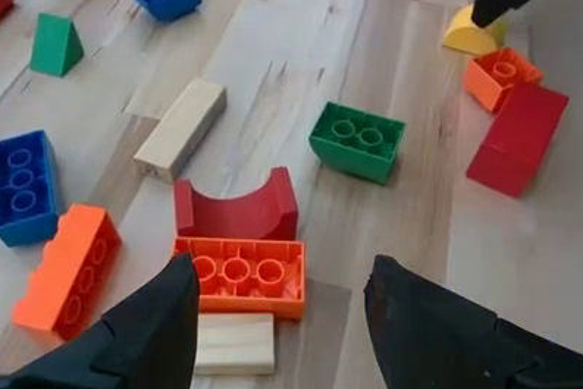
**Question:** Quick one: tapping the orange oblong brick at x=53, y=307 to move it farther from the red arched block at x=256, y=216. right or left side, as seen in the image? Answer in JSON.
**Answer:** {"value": "right"}

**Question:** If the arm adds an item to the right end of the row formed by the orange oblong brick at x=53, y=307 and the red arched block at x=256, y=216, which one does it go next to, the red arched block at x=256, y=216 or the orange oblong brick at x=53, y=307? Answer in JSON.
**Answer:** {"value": "the red arched block"}

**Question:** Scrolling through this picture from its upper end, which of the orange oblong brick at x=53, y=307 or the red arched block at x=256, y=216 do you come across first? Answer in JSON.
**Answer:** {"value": "the red arched block"}

